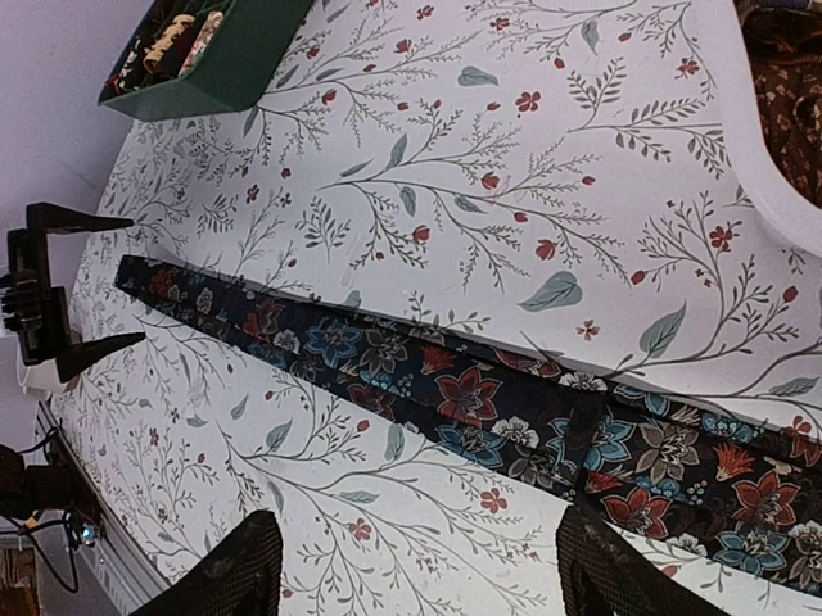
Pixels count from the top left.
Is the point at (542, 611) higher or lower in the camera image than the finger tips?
lower
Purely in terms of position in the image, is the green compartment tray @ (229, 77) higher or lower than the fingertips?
higher
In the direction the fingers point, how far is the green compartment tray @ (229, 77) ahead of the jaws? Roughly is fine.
13 in
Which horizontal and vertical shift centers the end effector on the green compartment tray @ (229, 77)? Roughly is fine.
7 in to the left, 5 in up
